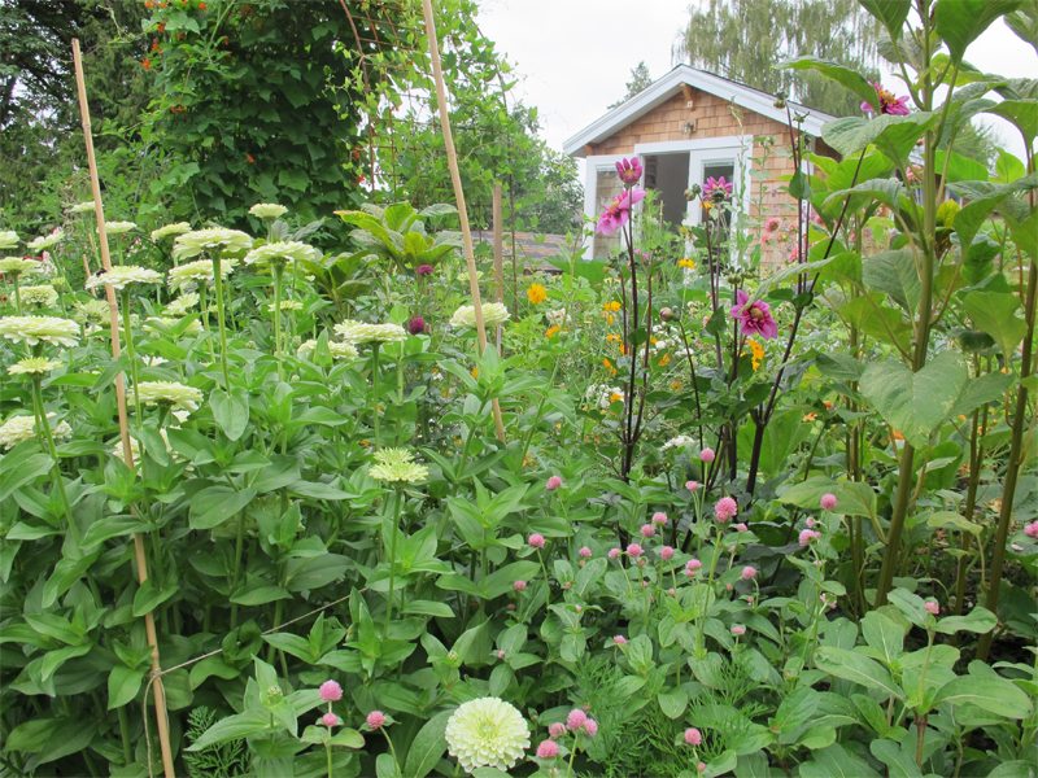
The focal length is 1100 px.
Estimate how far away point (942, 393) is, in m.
1.95
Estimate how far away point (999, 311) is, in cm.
205.1
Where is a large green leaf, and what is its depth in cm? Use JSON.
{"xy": [916, 393], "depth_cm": 195.8}
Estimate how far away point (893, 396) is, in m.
1.97
